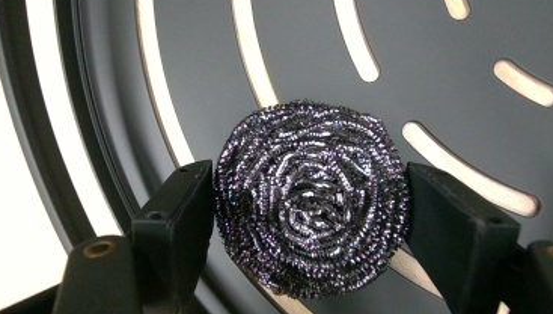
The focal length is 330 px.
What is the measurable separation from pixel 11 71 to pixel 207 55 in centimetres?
8.7

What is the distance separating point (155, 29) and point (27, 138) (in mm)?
72

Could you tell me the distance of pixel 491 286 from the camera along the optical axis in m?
0.067

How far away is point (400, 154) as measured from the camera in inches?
4.99

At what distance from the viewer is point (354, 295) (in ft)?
0.417

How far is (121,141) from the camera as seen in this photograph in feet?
0.440

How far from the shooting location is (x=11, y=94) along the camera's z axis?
0.459 ft

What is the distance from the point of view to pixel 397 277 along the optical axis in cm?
12.6

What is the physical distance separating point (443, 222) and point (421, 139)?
2.28 inches

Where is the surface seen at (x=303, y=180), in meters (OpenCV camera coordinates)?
(0.007, 0.006, 0.079)

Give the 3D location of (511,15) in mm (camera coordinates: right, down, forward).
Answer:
(89, -54, 124)

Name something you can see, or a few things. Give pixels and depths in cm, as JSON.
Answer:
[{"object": "steel scourer", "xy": [311, 200], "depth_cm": 7.9}]

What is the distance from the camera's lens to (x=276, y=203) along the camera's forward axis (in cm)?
8.0

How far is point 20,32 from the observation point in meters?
0.141

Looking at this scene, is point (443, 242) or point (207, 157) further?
point (207, 157)

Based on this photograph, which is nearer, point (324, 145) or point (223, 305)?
point (324, 145)

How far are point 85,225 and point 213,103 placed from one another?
7.5 centimetres
